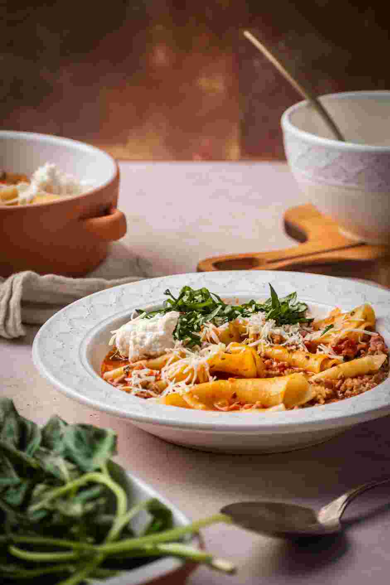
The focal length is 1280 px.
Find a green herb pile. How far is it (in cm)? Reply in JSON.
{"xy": [225, 312], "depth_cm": 87.8}
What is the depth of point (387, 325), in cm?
88.3
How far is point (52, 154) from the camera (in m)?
1.176
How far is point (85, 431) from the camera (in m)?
0.690
